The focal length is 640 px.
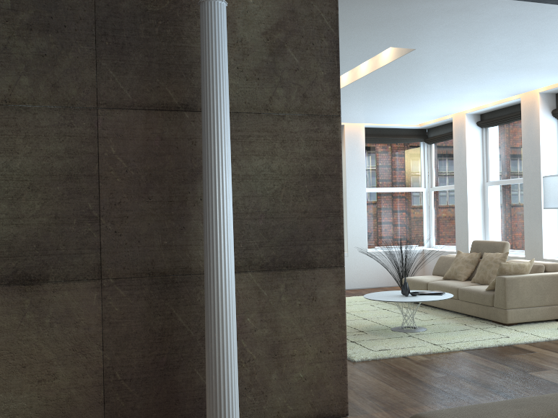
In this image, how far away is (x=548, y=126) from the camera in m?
8.81

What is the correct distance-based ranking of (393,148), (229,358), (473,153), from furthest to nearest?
(393,148), (473,153), (229,358)

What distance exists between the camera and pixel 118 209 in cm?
384

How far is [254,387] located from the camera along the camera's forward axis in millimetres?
4046

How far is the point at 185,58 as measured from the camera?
156 inches

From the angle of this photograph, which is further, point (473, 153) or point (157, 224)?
point (473, 153)

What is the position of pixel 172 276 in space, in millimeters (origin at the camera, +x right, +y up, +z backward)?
(-645, -409, -3918)

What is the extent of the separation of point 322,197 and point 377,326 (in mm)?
3757

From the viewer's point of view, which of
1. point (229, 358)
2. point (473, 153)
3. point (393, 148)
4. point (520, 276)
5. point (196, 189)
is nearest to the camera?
point (229, 358)

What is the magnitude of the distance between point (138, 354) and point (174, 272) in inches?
20.7

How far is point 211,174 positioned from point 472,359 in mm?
3330

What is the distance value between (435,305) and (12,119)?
6509mm

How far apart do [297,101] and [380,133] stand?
8.12 m

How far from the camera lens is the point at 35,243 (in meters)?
3.71

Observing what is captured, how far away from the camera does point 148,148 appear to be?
3894 mm

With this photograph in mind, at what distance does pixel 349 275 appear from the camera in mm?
11539

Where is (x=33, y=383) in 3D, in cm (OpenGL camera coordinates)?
(-138, -98, -369)

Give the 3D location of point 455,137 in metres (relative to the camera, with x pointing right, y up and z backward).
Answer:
(3.02, 1.23, -10.86)

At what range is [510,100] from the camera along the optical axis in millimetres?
9379

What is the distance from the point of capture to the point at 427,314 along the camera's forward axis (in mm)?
8279

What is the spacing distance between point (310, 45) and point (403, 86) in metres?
4.29

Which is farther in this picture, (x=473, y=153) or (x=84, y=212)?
(x=473, y=153)

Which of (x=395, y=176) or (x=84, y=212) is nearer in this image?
(x=84, y=212)
